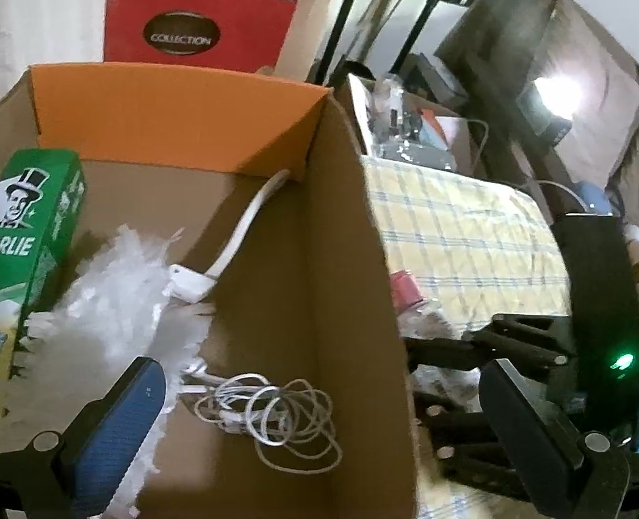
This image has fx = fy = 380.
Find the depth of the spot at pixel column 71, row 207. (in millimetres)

220 mm

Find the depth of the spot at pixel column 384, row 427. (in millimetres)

159 mm

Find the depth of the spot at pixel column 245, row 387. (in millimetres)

196 mm

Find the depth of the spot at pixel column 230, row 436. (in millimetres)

200 mm

